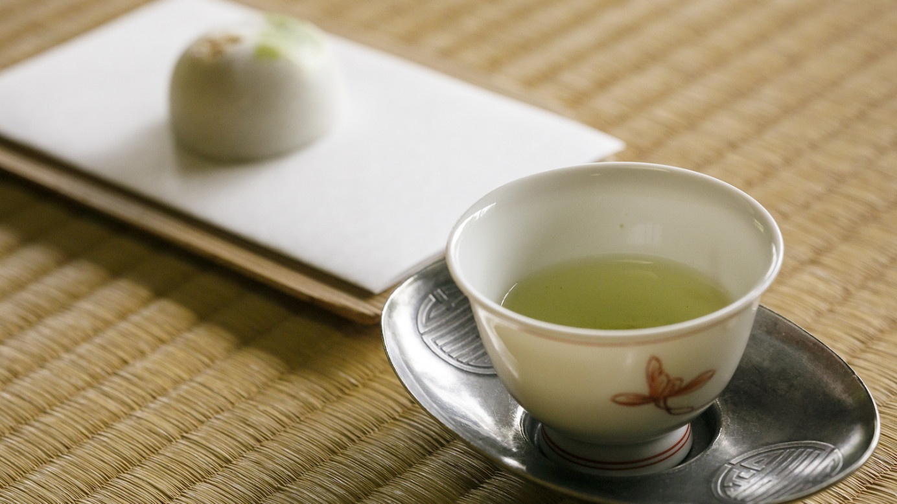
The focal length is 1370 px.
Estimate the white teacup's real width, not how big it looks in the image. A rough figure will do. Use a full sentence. Width-wise, the white teacup comes in at 7 cm.
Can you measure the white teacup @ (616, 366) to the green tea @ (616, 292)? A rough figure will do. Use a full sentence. From the white teacup @ (616, 366) to the green tea @ (616, 292) it is 5 cm.
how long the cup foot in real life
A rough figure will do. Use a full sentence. Measured end to end, the cup foot is approximately 3 cm.
